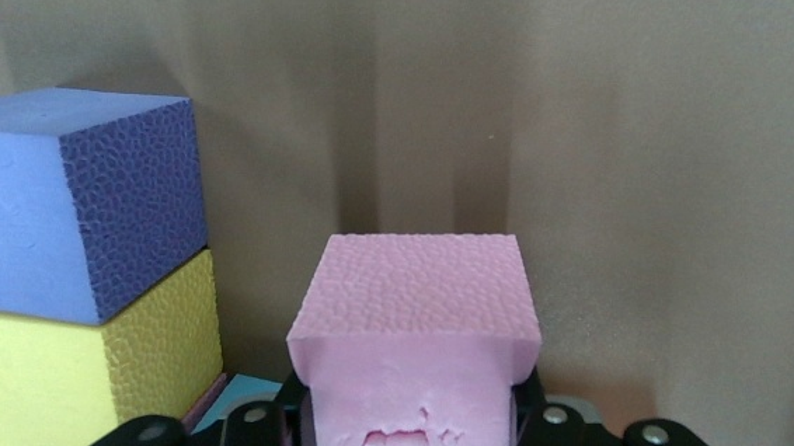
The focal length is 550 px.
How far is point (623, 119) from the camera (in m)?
0.182
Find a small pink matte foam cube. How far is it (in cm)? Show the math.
Location: (413, 338)
Edge pixels: (298, 373), (528, 373)
Apparent span = 528 - 298 = 230 px
Actual span ~ 5.8 cm
Depth = focal length * actual span / apparent span = 550 * 5.8 / 230 = 13.9 cm
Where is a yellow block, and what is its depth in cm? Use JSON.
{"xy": [73, 379], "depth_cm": 17.1}
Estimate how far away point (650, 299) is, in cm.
20.0
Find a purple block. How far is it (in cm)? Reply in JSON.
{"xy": [101, 191], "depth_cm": 16.2}
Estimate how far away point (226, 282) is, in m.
0.226
